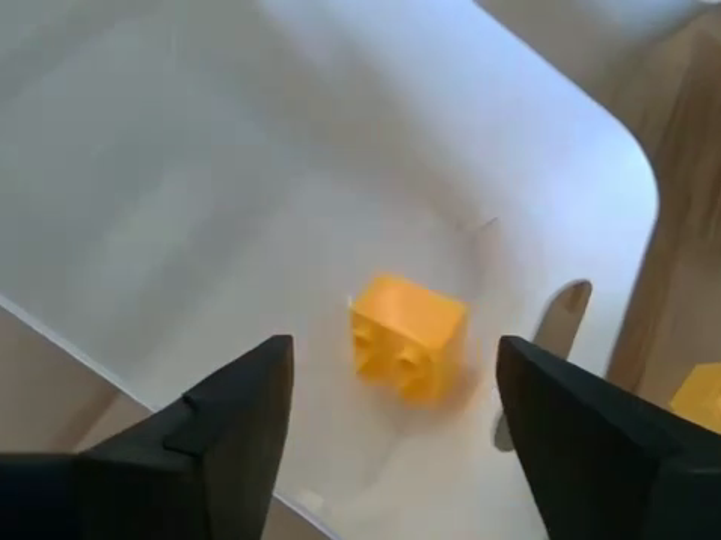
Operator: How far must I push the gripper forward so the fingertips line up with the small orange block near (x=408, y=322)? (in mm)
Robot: 45
